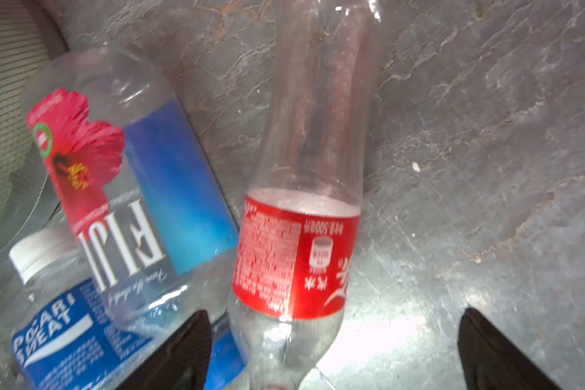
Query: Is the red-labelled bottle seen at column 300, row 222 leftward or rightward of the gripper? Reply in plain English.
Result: Relative to the end effector, the red-labelled bottle seen at column 300, row 222 falls on the left.
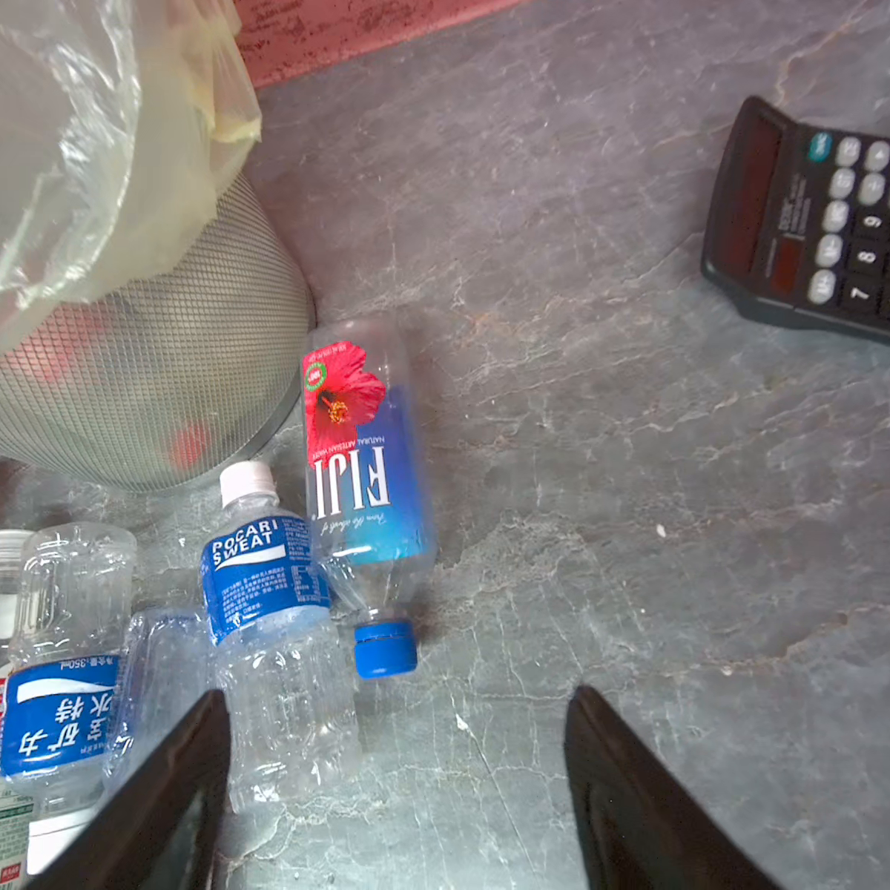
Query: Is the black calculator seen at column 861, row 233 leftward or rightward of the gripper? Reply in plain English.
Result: Relative to the end effector, the black calculator seen at column 861, row 233 falls on the right.
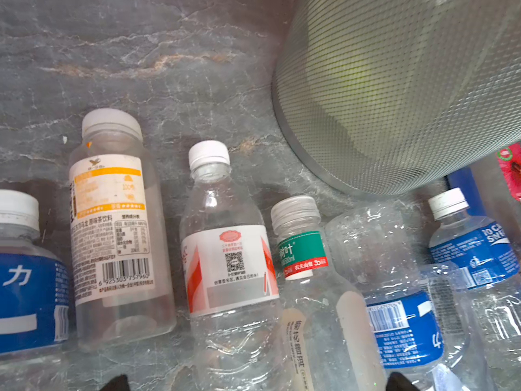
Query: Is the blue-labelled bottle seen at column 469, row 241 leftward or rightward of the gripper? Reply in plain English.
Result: Relative to the end effector, the blue-labelled bottle seen at column 469, row 241 falls on the right.
